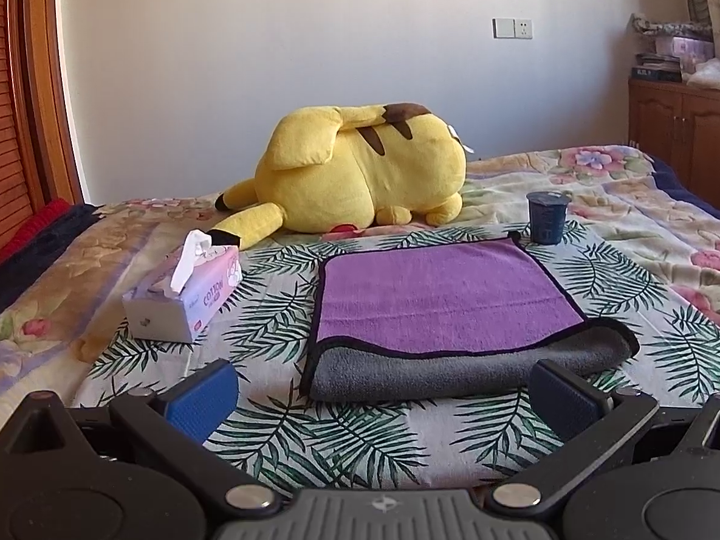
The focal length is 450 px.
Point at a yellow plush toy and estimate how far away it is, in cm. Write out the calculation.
Position in the image: (333, 165)
Edges: (327, 106), (341, 225)
Size in pixels = √((341 − 327)² + (225 − 106)²) = 120 px
Actual size ≈ 21.6 cm
Distance = focal length × actual size / size in pixels = 450 × 21.6 / 120 = 81.0 cm
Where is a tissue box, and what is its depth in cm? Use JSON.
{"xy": [157, 314], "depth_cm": 44.2}
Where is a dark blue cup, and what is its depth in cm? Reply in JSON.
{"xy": [549, 207], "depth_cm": 61.9}
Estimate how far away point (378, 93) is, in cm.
171.6
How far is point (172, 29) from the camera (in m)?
1.502
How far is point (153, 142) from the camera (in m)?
1.679
